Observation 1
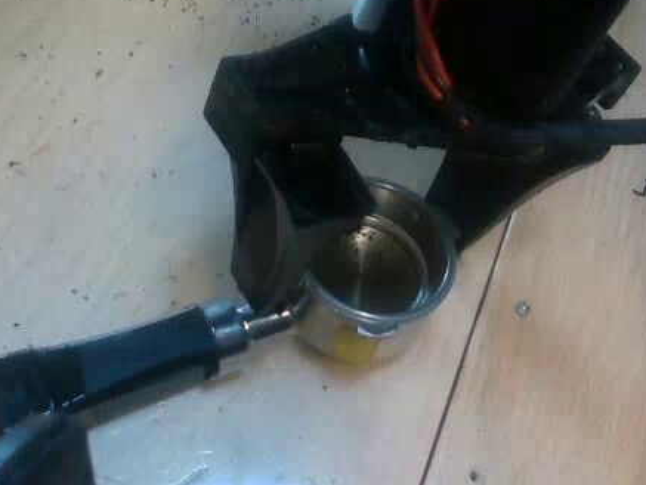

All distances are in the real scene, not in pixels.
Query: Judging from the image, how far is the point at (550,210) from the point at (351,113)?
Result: About 0.168 m
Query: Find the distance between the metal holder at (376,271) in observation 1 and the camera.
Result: About 0.323 m
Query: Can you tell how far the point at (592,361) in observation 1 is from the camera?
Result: About 0.344 m
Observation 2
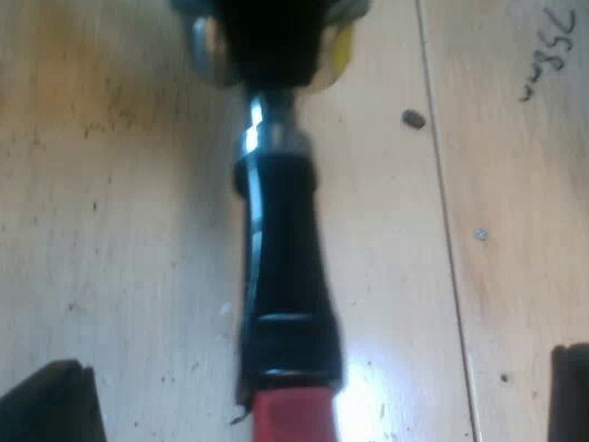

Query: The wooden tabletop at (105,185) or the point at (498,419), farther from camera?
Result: The wooden tabletop at (105,185)
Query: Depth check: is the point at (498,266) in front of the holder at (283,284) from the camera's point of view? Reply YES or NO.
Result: NO
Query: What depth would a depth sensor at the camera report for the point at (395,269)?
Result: About 0.325 m
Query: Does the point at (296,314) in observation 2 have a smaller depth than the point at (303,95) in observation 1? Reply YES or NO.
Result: YES
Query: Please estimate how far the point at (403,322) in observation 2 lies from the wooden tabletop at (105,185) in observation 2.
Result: About 0.164 m
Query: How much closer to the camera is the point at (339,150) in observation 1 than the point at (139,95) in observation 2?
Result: 0.113 m
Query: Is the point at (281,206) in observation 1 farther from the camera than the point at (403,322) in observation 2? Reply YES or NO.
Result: NO
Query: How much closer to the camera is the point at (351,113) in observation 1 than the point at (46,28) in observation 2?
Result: 0.149 m
